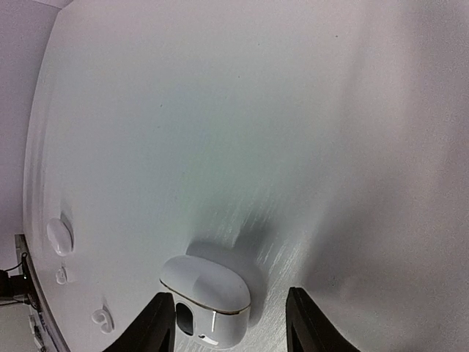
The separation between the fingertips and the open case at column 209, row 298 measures 14 millimeters.
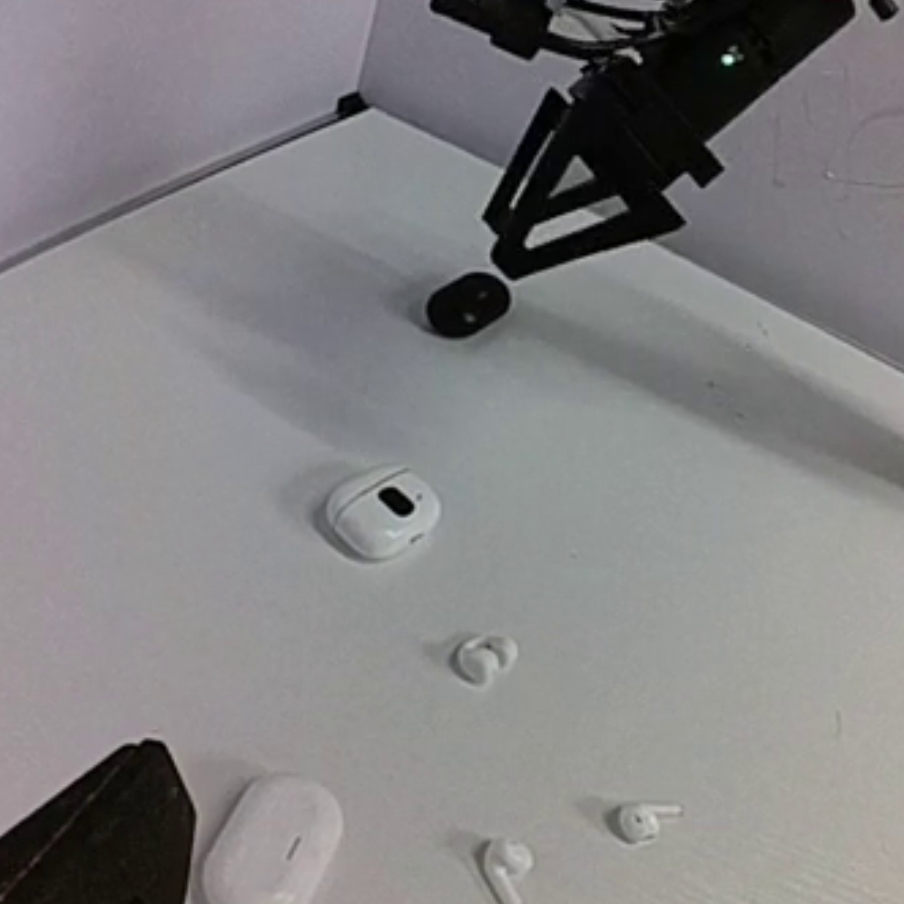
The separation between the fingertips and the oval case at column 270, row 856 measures 252 millimeters.
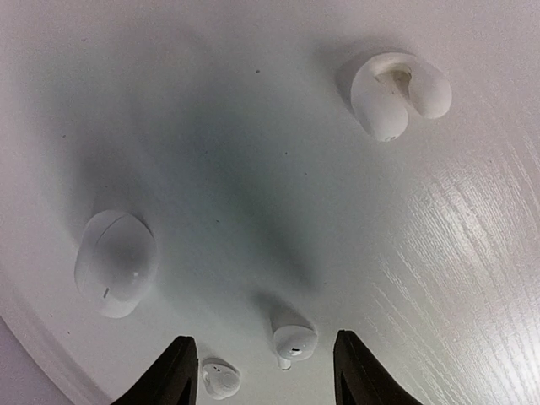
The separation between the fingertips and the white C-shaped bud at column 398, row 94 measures 92 millimeters.
